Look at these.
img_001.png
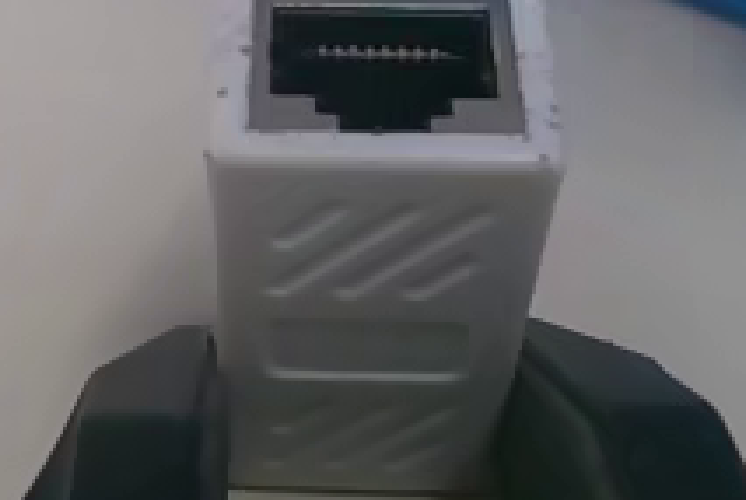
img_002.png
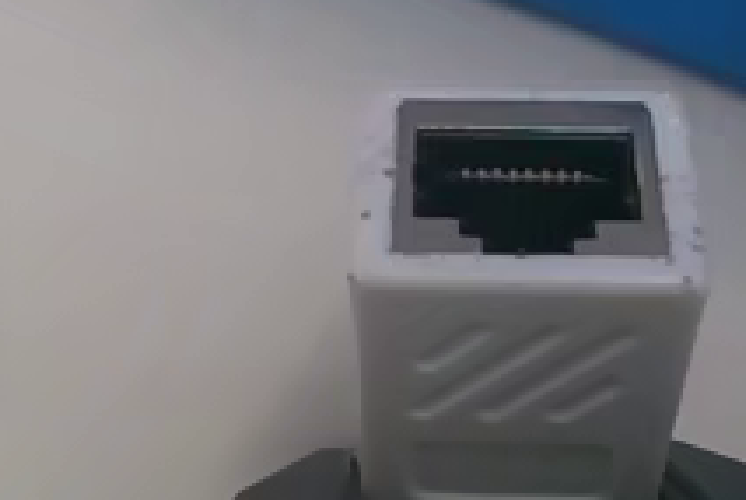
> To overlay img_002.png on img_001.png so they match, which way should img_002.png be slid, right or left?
Left
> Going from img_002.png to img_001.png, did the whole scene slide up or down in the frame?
Up
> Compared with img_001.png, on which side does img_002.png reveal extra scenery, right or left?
Left
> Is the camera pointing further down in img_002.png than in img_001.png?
No
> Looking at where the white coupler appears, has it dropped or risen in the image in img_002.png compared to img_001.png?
Dropped
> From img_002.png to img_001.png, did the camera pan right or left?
Right
